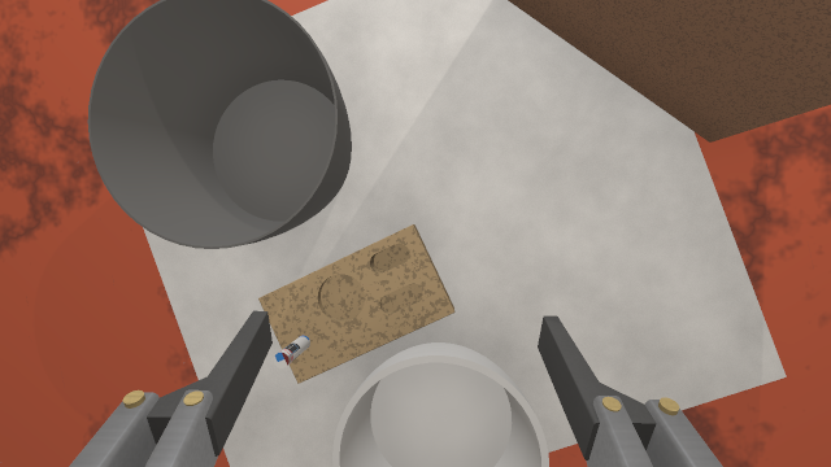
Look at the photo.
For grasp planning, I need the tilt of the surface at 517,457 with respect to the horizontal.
approximately 78 degrees
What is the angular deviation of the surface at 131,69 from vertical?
approximately 5 degrees
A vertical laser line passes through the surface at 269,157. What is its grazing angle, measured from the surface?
approximately 90 degrees
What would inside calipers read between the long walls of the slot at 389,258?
approximately 0.015 m
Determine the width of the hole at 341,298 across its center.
approximately 0.035 m
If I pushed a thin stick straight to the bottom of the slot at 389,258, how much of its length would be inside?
approximately 0.016 m
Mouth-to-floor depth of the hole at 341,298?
approximately 0.007 m
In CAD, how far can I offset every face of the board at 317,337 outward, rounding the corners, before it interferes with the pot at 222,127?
approximately 0.036 m
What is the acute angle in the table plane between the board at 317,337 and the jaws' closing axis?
approximately 27 degrees
